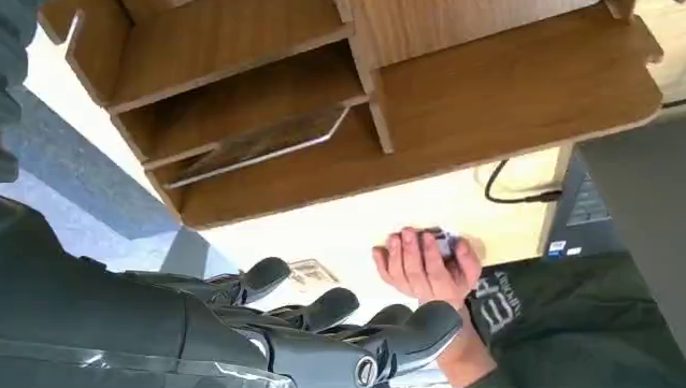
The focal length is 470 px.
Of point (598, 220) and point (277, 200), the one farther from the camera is point (598, 220).
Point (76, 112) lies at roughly 0.32 m from the camera.
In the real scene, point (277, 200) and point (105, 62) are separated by 0.09 m, point to point.
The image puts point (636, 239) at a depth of 0.32 m.
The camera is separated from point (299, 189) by 0.19 m.
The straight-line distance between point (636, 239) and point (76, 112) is 0.40 m.
